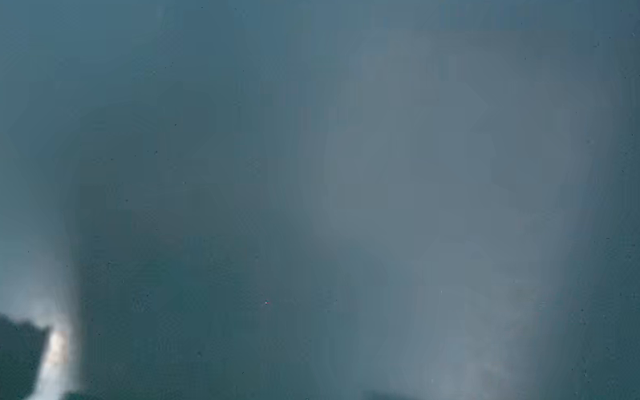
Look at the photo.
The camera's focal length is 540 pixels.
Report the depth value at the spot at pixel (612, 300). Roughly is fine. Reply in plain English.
The camera depth at the spot at pixel (612, 300) is 8 centimetres.
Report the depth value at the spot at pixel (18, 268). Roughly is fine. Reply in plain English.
The camera depth at the spot at pixel (18, 268) is 6 centimetres.
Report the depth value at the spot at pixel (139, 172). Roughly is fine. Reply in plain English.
The camera depth at the spot at pixel (139, 172) is 6 centimetres.
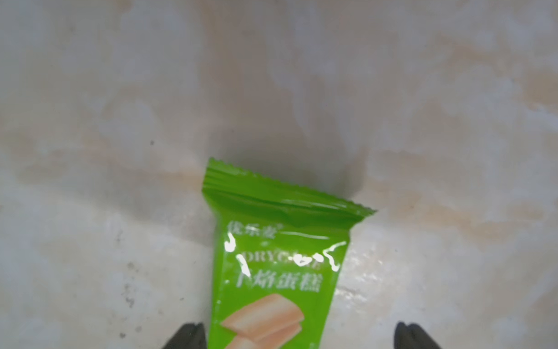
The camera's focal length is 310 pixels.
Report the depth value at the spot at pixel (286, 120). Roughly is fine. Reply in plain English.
The camera depth at the spot at pixel (286, 120) is 10 centimetres.
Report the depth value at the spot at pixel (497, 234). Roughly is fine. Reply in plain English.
The camera depth at the spot at pixel (497, 234) is 12 centimetres.
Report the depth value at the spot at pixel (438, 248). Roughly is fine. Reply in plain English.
The camera depth at the spot at pixel (438, 248) is 12 centimetres.
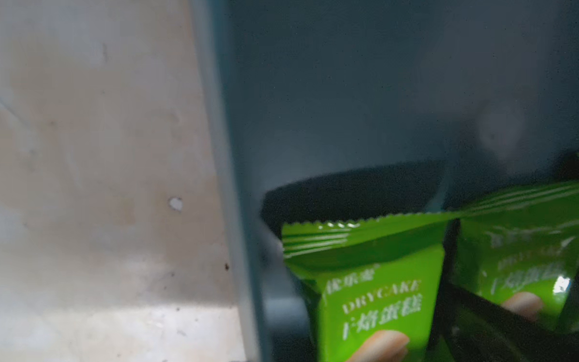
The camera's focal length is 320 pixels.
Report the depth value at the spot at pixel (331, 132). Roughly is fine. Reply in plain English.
The camera depth at the spot at pixel (331, 132) is 9 centimetres.
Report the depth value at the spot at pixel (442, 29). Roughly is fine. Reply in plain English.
The camera depth at the spot at pixel (442, 29) is 9 centimetres.
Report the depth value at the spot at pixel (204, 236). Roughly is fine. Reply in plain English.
The camera depth at the spot at pixel (204, 236) is 10 centimetres.
